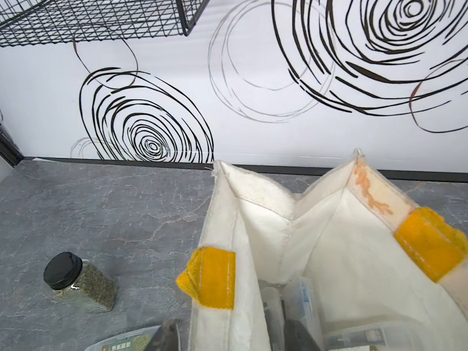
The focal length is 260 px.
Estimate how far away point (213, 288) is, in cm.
18.2
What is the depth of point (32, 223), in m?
0.532
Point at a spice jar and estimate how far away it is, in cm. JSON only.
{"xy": [82, 287], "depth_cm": 33.7}
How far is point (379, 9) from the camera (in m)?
0.328
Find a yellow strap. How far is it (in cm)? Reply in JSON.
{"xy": [206, 280], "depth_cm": 18.2}
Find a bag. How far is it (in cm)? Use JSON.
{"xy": [387, 262], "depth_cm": 22.4}
